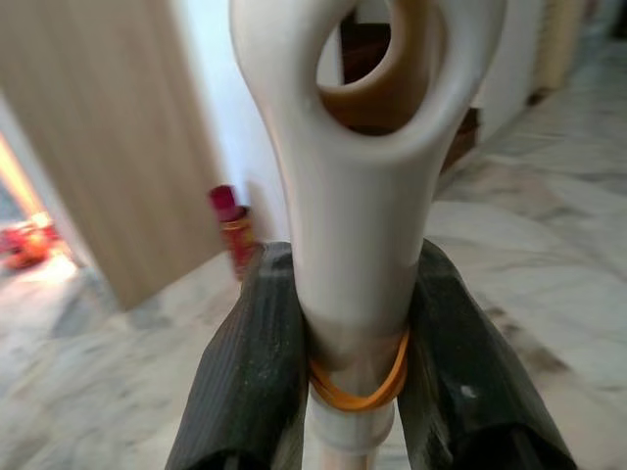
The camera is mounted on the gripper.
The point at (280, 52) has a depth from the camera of 0.072 metres.
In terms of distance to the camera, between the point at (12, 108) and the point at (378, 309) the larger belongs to the point at (12, 108).
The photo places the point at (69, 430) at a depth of 0.920 metres.
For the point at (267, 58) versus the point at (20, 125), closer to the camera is the point at (267, 58).
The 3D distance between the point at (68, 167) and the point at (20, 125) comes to 0.127 metres.
